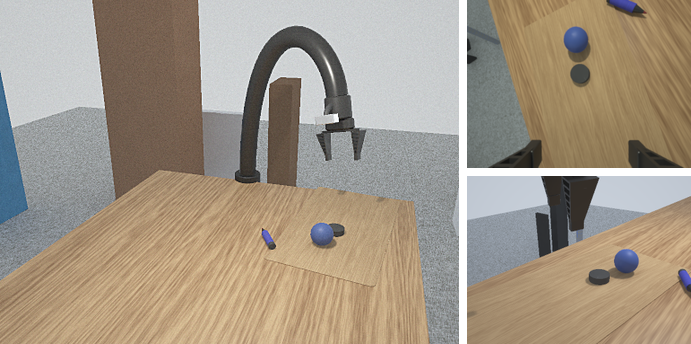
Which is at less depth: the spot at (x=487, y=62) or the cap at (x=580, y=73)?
The cap at (x=580, y=73)
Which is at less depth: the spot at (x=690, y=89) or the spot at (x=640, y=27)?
The spot at (x=690, y=89)
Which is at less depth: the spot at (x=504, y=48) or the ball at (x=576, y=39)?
The ball at (x=576, y=39)
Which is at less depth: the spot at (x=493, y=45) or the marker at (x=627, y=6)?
The marker at (x=627, y=6)
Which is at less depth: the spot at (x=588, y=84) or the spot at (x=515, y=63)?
The spot at (x=588, y=84)
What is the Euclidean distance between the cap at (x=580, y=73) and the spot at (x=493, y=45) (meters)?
Around 1.865m
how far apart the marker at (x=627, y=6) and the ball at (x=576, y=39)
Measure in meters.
Around 0.137m
